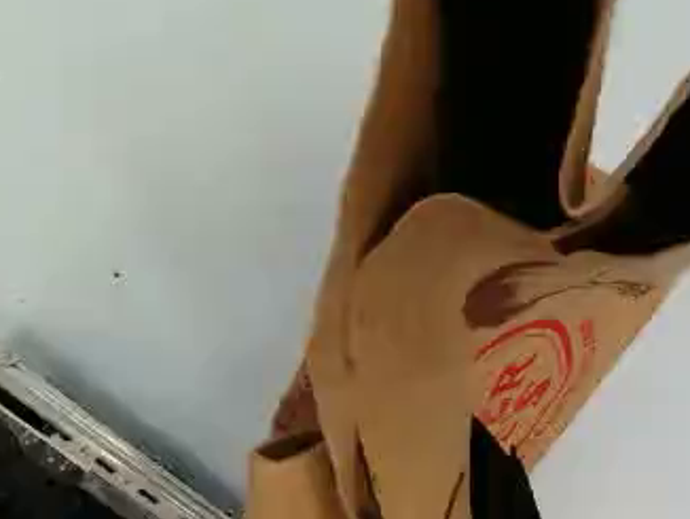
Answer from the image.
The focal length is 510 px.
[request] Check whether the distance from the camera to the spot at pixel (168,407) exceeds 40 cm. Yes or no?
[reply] yes
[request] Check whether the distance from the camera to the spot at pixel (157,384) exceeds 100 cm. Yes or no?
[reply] no
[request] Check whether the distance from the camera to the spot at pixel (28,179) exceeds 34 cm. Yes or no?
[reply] yes
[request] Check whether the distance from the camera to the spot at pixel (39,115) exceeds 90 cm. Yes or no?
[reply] no
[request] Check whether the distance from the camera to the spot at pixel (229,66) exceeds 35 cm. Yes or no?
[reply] yes
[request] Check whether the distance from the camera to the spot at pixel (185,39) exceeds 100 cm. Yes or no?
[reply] no
